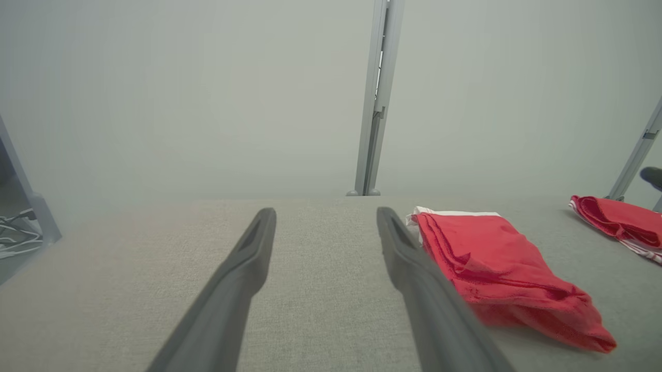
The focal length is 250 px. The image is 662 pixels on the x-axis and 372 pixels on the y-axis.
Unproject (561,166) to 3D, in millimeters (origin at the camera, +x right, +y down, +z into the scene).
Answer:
(813, -108, 869)

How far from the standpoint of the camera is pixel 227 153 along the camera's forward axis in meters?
0.716

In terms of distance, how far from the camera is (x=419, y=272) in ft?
0.238

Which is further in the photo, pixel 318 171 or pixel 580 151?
pixel 580 151

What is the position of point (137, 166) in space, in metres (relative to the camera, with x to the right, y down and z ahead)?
(-0.547, -0.085, 0.697)

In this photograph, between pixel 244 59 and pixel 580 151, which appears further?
pixel 580 151

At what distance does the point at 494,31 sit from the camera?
26.14 inches

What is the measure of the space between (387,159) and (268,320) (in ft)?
2.164

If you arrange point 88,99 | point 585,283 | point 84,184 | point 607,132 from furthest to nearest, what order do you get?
point 607,132 → point 84,184 → point 88,99 → point 585,283

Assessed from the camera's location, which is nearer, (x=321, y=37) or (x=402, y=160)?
(x=321, y=37)

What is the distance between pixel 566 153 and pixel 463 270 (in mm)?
967

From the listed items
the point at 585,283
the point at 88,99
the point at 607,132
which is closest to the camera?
the point at 585,283

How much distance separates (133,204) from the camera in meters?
0.739

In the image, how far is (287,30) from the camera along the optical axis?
610mm

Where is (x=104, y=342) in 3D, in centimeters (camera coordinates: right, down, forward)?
(-19.1, 12.3, 20.0)

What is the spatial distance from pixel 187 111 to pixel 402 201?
58.9 centimetres

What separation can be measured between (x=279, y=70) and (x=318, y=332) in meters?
0.627

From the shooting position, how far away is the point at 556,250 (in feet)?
1.148

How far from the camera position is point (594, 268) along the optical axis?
31.9cm

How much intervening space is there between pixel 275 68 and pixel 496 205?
1.969ft

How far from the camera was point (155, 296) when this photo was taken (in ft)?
0.802

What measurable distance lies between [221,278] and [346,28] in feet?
2.354

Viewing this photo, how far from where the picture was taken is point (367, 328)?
8.95 inches
